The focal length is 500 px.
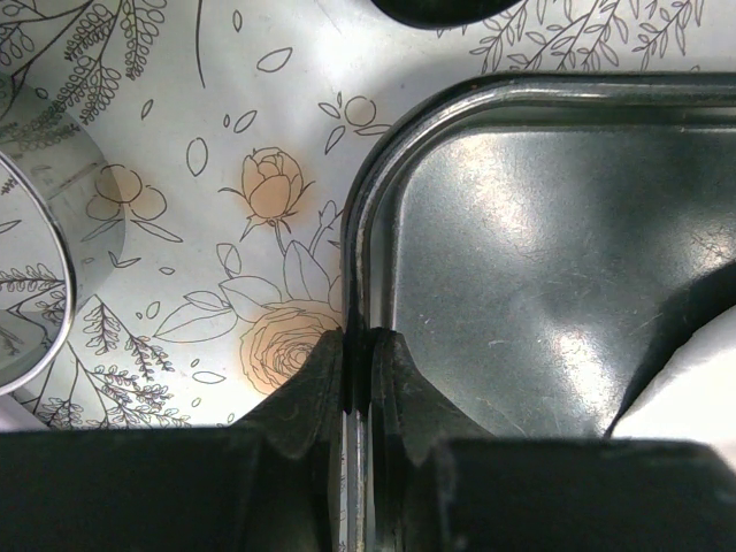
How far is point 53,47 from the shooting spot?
0.363 feet

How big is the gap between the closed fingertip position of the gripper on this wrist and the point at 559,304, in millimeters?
63

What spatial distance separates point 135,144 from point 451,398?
0.12 meters

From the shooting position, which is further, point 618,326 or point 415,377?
point 618,326

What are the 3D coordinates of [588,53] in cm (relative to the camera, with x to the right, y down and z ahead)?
(5.5, -5.5, 12.2)

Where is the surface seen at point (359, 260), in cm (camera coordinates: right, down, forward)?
(-0.2, -0.4, 12.2)

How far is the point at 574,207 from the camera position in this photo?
0.458 feet

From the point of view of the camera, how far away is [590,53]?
122 millimetres

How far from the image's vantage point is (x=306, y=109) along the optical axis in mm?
122

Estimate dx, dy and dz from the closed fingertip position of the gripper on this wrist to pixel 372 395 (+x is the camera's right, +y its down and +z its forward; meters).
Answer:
(0.002, 0.002, -0.056)

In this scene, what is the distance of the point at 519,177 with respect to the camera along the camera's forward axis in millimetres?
134

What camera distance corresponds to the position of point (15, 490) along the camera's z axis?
0.03m

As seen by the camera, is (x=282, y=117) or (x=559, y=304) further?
(x=559, y=304)

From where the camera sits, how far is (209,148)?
12.4 cm

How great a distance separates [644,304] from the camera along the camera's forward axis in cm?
15.9

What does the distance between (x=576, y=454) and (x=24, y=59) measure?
0.14 m

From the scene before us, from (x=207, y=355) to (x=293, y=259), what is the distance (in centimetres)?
4.3

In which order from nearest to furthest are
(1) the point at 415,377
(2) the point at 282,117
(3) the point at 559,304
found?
(1) the point at 415,377 < (2) the point at 282,117 < (3) the point at 559,304

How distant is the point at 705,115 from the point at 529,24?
0.183 feet

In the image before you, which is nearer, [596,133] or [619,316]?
[596,133]

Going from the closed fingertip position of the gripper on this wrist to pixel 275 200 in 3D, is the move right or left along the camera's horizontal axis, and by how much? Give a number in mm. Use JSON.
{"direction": "left", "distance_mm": 24}

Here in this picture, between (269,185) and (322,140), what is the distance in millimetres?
18

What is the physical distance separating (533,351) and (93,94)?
0.14m

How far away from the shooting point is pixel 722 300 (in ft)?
0.53

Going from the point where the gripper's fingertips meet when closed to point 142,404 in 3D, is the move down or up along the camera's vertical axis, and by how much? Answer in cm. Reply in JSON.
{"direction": "down", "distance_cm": 2.1}

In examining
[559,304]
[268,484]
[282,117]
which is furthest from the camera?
[559,304]

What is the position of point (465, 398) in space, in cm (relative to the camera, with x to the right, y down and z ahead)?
(3.4, 4.3, 17.1)
